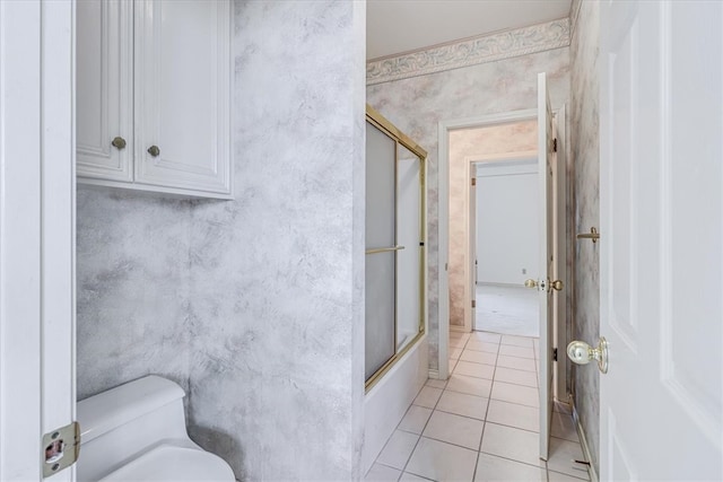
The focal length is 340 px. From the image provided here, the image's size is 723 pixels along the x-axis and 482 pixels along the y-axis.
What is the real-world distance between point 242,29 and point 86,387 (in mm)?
1490

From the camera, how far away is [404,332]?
251 centimetres

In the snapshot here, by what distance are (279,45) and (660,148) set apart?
127cm

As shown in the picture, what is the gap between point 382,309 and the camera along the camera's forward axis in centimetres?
206

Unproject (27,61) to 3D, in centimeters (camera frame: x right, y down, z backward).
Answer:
(-50, -27, -50)

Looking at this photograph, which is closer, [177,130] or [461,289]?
[177,130]

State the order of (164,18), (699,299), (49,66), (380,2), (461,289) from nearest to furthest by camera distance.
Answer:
(699,299)
(49,66)
(164,18)
(380,2)
(461,289)

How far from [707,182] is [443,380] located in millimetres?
2800

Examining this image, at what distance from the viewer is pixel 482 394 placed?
8.48 ft

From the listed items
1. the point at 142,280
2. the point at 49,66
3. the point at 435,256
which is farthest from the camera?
the point at 435,256

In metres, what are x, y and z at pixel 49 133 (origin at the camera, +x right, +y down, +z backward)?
(-0.49, -0.17, -0.53)

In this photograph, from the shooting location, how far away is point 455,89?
2879mm

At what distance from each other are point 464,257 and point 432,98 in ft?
7.18

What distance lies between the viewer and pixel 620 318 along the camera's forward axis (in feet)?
2.29

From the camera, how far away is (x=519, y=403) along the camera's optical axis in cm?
244

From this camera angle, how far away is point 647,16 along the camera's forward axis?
1.78ft

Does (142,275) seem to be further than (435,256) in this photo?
No

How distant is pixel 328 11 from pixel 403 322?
198cm

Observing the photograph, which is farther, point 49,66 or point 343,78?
point 343,78

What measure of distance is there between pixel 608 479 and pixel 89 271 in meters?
1.66

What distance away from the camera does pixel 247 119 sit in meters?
1.37

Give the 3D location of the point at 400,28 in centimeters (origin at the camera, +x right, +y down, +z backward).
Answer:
(31, -170, -270)

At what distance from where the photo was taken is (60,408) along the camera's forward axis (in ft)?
1.76
